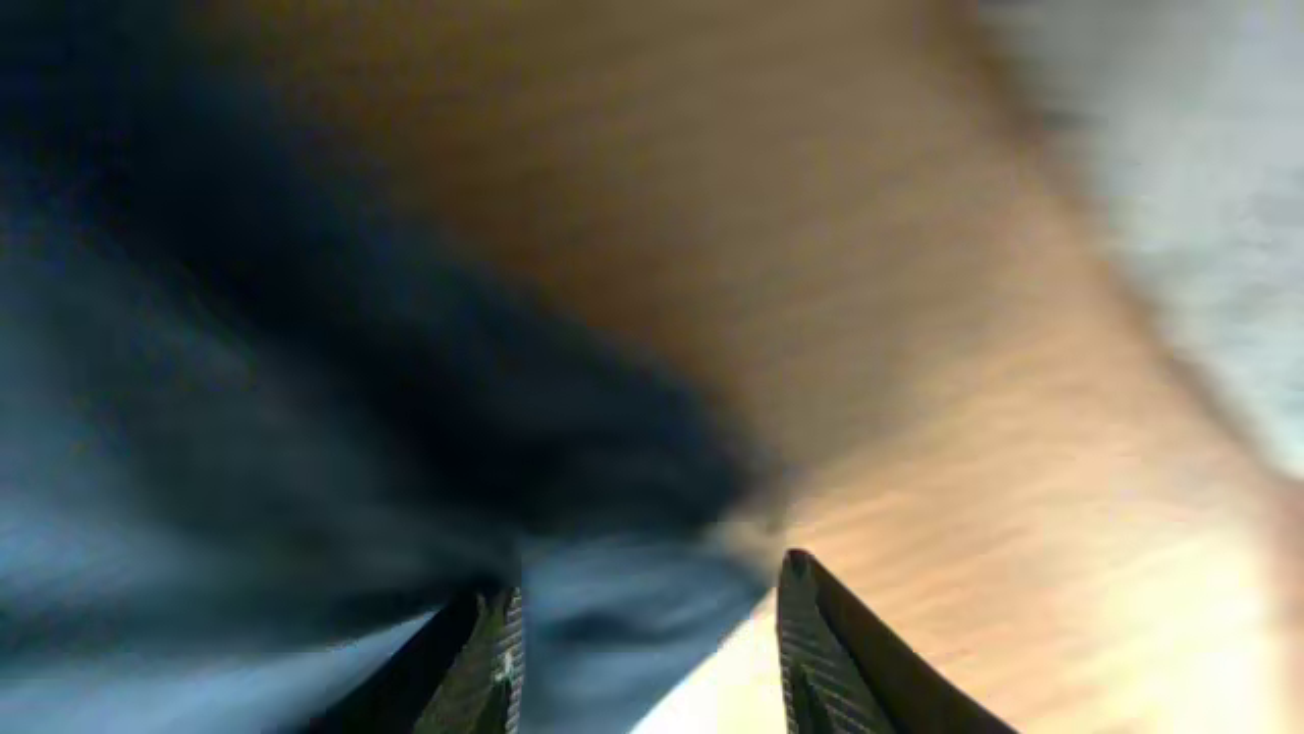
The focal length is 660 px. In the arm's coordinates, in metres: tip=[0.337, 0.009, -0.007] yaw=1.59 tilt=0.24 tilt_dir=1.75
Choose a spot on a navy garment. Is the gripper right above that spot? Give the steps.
Navy garment: pixel (314, 431)
Where the gripper would land: (636, 581)
Offset right in the image ≈ -0.039 m
Offset up in the image ≈ 0.031 m
Image right, in the arm's axes = (cos(yaw), sin(yaw)) = (cos(1.59), sin(1.59)) = (-0.019, 1.000)
Image up, in the arm's axes = (-sin(yaw), cos(yaw)) = (-1.000, -0.019)
Move = offset right * image right + offset up * image up = -0.039 * (-0.019, 1.000) + 0.031 * (-1.000, -0.019) = (-0.030, -0.040) m
Goal = tip + move = (0.337, 0.009) + (-0.030, -0.040) = (0.307, -0.031) m
Distance to move = sqrt((-0.030)^2 + (-0.040)^2) = 0.050 m
Lined up (within 0.02 m)? 0.050 >= 0.02, so no
